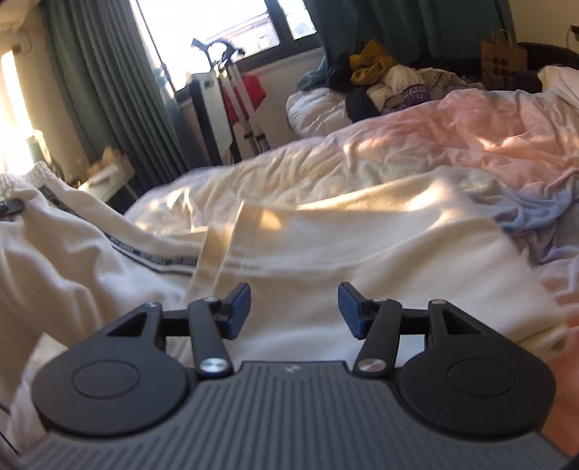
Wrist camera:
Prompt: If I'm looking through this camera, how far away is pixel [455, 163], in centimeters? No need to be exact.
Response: The depth is 36 centimeters.

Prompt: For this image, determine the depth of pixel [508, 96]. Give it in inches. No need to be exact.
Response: It's 16 inches away.

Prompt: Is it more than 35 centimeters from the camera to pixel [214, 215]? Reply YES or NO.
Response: YES

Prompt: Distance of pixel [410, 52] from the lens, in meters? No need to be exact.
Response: That's 1.23 meters.

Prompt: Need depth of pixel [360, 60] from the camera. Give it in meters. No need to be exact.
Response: It's roughly 1.05 meters from the lens.

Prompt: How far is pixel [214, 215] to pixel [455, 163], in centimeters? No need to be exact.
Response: Roughly 42 centimeters in a straight line.

